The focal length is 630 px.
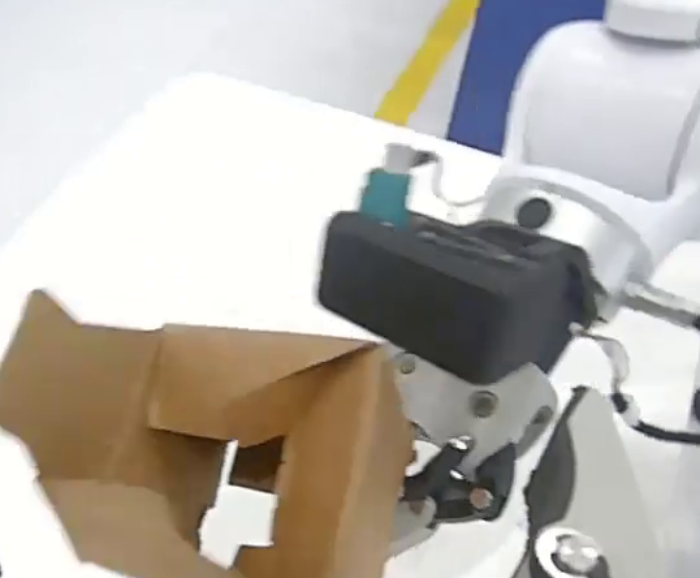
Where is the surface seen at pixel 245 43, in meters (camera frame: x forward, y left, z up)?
(2.064, 0.336, 0.778)

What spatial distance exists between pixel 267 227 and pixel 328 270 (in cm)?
40.8

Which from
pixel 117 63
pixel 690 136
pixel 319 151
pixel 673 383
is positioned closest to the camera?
pixel 690 136

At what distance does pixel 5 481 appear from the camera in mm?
408

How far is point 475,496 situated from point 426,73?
1930mm

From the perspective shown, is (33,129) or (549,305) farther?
(33,129)

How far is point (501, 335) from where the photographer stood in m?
0.164

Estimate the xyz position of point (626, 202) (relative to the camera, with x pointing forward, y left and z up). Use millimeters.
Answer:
(265, -108, 33)

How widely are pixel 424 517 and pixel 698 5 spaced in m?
0.235

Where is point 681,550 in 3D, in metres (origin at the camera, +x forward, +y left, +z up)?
(1.121, -0.591, -0.462)

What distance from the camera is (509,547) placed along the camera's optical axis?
419 mm

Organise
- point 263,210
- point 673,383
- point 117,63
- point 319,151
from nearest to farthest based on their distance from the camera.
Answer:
point 673,383 < point 263,210 < point 319,151 < point 117,63

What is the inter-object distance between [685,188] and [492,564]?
0.264 metres

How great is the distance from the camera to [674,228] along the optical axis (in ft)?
0.900

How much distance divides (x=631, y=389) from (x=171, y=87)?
56.7 cm

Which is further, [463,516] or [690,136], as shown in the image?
[690,136]

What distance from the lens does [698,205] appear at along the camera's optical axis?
276mm

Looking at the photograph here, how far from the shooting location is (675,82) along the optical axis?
0.901 ft

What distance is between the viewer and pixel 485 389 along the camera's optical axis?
0.256m

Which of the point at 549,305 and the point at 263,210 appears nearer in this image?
the point at 549,305

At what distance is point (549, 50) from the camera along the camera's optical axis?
30.6 cm

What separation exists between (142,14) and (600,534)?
238.2 cm

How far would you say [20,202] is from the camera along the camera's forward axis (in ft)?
5.067
